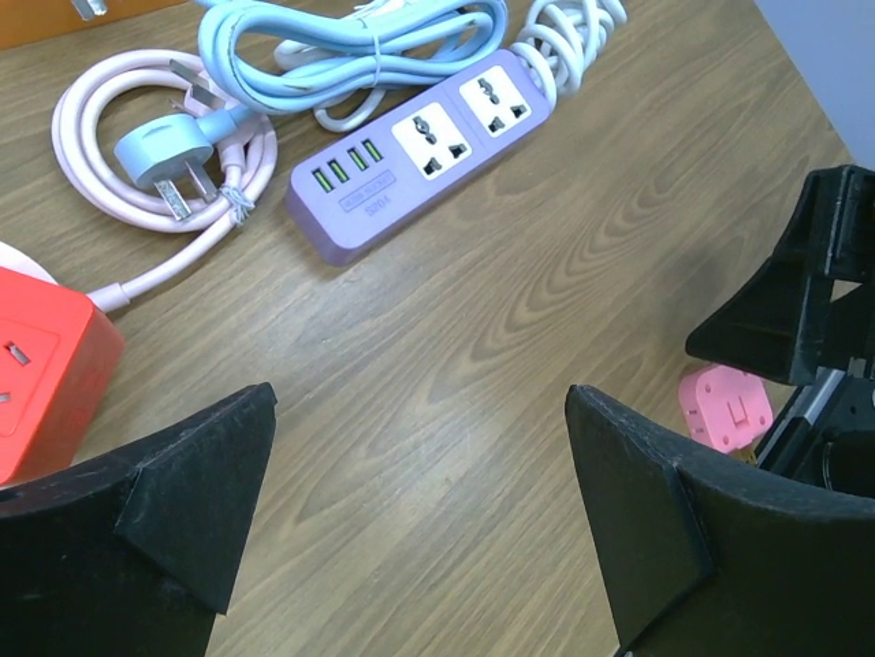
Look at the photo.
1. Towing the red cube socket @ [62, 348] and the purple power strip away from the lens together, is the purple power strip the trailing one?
No.
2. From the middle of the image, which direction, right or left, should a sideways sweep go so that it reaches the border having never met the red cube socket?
Right.
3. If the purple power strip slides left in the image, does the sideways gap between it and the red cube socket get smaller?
Yes.
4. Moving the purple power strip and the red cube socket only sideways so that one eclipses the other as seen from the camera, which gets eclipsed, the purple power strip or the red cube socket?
The purple power strip.
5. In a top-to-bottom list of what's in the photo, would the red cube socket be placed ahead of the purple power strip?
No.
